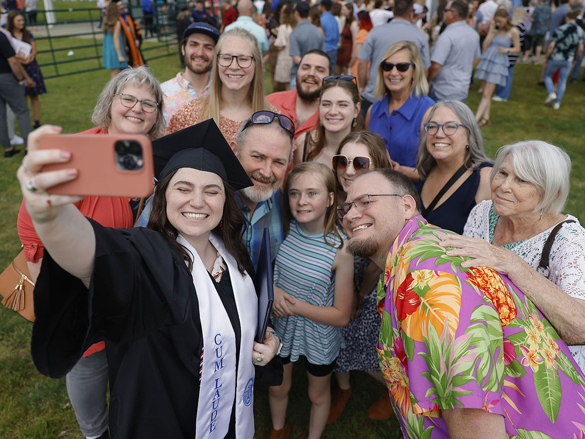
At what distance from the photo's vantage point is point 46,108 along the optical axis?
33.2 feet

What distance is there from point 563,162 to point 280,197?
5.37 feet

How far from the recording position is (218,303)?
5.95 ft

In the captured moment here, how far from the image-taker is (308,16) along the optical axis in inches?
329

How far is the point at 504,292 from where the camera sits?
1.59 m

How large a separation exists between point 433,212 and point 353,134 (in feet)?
2.56

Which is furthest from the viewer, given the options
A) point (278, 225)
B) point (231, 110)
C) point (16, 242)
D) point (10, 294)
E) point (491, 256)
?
point (16, 242)

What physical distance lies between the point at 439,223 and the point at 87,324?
2234mm

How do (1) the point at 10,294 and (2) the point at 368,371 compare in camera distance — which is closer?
(1) the point at 10,294

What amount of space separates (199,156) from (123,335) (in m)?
0.87

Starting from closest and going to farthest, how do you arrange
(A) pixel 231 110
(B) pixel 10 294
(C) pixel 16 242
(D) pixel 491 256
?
(D) pixel 491 256 → (B) pixel 10 294 → (A) pixel 231 110 → (C) pixel 16 242

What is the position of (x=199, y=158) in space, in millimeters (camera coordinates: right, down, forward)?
(-425, -276, 1940)

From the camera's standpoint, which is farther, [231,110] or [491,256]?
[231,110]

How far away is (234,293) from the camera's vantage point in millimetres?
1957

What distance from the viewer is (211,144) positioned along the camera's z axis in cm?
203

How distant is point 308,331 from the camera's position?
2.75 metres

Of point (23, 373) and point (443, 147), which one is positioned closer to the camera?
point (443, 147)

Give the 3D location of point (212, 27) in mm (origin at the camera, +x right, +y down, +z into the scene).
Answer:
(-724, -1735, 3852)

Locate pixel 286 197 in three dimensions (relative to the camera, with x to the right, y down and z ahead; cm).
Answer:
(-4, -15, 284)

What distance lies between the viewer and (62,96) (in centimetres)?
1102

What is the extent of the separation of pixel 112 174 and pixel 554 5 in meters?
20.0

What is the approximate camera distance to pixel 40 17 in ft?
80.1

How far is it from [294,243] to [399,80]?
187 centimetres
